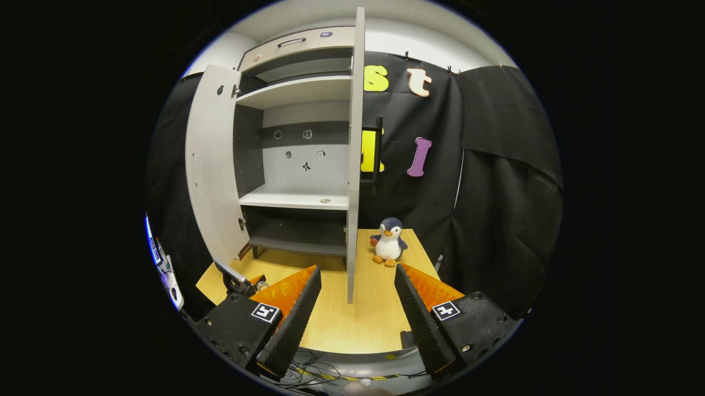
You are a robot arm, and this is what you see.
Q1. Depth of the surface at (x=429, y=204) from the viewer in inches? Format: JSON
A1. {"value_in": 45.7}

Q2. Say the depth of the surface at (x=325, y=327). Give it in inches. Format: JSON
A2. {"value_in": 16.0}

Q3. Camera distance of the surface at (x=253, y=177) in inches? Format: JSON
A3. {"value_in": 27.4}

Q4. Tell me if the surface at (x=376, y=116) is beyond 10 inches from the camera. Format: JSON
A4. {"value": true}

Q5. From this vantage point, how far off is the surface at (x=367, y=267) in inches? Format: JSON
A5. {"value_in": 28.4}

